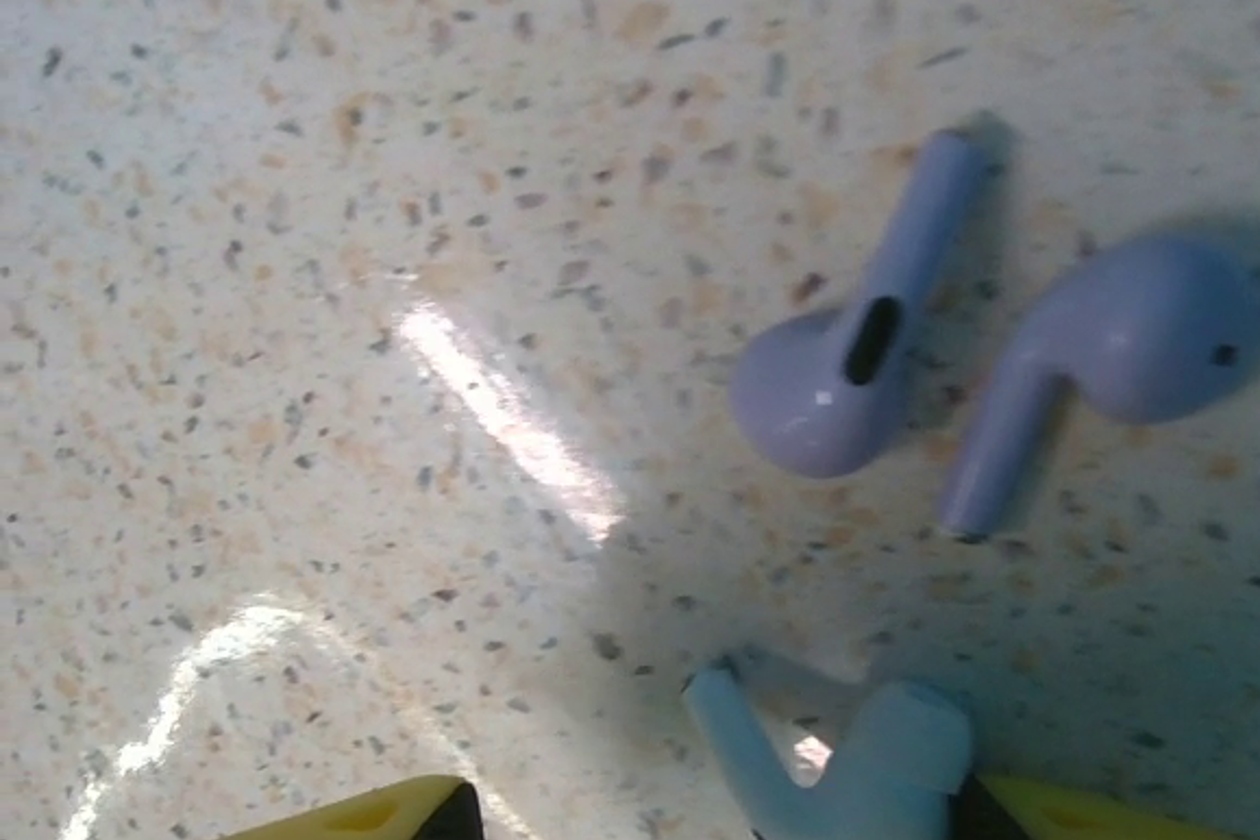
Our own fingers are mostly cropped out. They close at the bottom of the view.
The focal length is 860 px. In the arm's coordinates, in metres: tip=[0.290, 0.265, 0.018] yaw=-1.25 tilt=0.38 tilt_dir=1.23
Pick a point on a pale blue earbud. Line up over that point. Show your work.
Pale blue earbud: pixel (841, 810)
Where the gripper would land: (720, 801)
Error right in the image ≈ 0.015 m
Error up in the image ≈ 0.003 m
Image right, in the arm's axes = (cos(yaw), sin(yaw)) = (cos(-1.25), sin(-1.25)) = (0.315, -0.949)
Image up, in the arm's axes = (-sin(yaw), cos(yaw)) = (0.949, 0.315)
Move = error right · image right + error up · image up = 0.015 · (0.315, -0.949) + 0.003 · (0.949, 0.315) = (0.008, -0.013) m
Goal = tip + move = (0.290, 0.265) + (0.008, -0.013) = (0.298, 0.252) m
Length of the move = √(0.008² + (-0.013)²) = 0.015 m
Lined up to begin with (within 0.02 m)? 0.015 < 0.02, so yes
